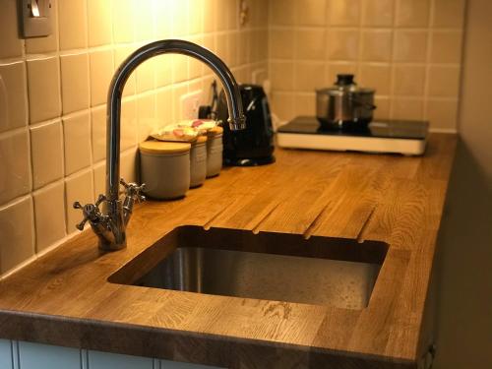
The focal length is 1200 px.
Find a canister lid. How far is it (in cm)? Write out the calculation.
Position in the image: (163, 147)
Opposite edges: (139, 147), (190, 148)
Span in pixels = √((190 - 139)² + (148 - 147)²) = 51 px
True span ≈ 11.2 cm
Distance = focal length · true span / span in pixels = 1200 · 11.2 / 51 = 263.5 cm
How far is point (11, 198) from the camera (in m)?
2.182
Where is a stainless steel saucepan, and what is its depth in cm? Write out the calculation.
Position in the image: (344, 104)
Opposite edges: (316, 103), (375, 105)
Span in pixels = √((375 - 316)² + (105 - 103)²) = 59 px
True span ≈ 16.1 cm
Distance = focal length · true span / span in pixels = 1200 · 16.1 / 59 = 327.5 cm
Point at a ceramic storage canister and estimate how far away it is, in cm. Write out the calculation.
Position in the image: (164, 168)
Opposite edges: (159, 141), (170, 198)
Span in pixels = √((170 - 159)² + (198 - 141)²) = 58 px
True span ≈ 12.7 cm
Distance = focal length · true span / span in pixels = 1200 · 12.7 / 58 = 262.8 cm
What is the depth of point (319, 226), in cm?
248.1
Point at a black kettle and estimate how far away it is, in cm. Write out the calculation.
Position in the image: (253, 133)
Opposite edges: (247, 85), (249, 165)
Span in pixels = √((249 - 247)² + (165 - 85)²) = 80 px
True span ≈ 20.2 cm
Distance = focal length · true span / span in pixels = 1200 · 20.2 / 80 = 303.0 cm
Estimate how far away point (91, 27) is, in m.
2.412
